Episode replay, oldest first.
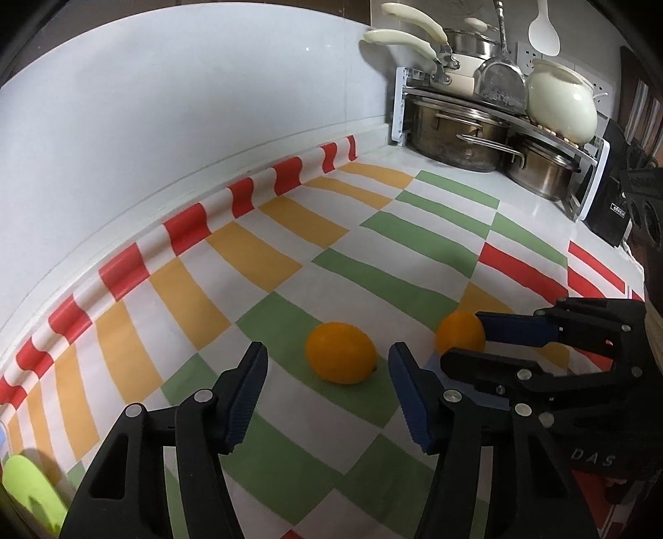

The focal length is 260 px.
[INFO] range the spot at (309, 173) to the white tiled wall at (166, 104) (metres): 0.20
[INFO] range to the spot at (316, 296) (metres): 0.18
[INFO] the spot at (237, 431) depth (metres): 0.07
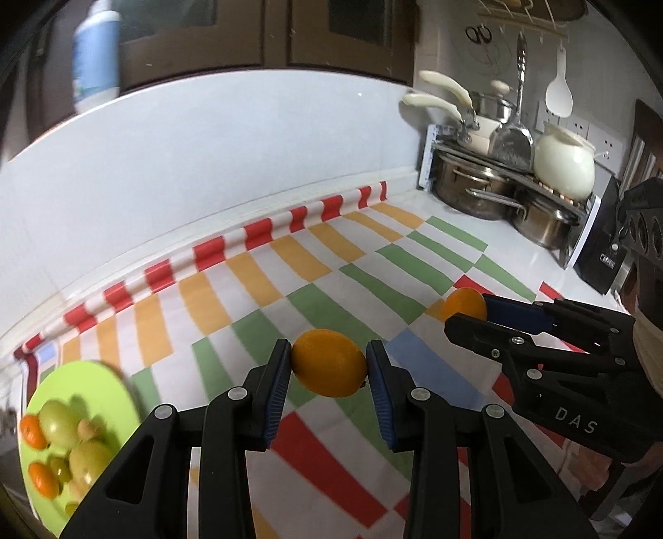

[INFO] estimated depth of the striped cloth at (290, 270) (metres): 0.32
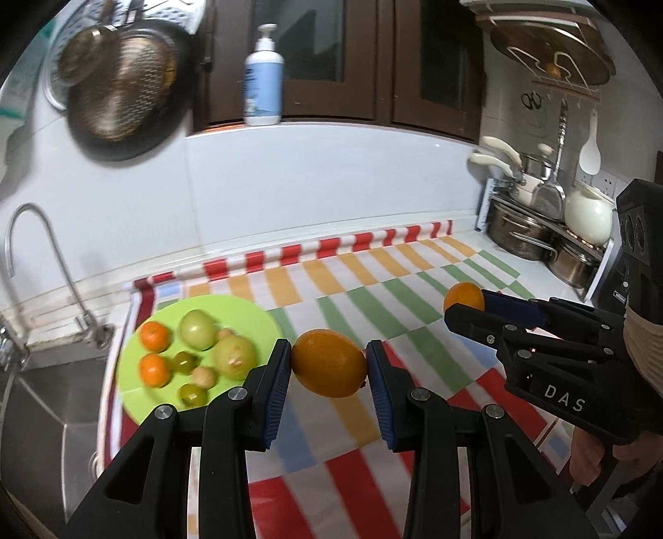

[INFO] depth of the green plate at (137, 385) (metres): 0.22
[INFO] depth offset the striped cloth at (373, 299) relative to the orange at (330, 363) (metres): 0.28
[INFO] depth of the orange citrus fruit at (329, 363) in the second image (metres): 0.11
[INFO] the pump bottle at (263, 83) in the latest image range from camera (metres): 0.30
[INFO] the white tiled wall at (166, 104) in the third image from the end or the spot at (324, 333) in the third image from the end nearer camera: spot at (324, 333) in the third image from the end
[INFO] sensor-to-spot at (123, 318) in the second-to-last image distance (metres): 0.24
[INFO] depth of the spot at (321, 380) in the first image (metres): 0.14
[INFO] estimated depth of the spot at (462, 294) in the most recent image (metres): 0.16
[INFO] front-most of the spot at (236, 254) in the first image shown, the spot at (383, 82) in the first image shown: spot at (236, 254) in the first image shown
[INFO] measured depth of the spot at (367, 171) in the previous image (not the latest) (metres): 0.45
